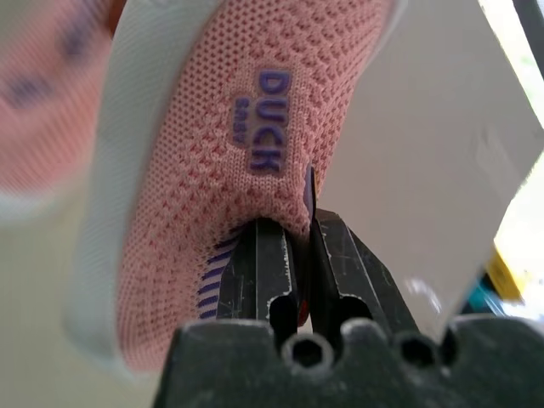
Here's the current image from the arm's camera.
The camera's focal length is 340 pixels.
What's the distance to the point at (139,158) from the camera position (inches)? around 3 inches
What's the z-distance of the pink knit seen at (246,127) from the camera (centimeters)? around 8 centimeters
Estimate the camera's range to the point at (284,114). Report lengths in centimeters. around 8 centimeters
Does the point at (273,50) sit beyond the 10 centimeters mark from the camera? no
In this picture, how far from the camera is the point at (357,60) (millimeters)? around 85 millimeters
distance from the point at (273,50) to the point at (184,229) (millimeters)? around 47 millimeters
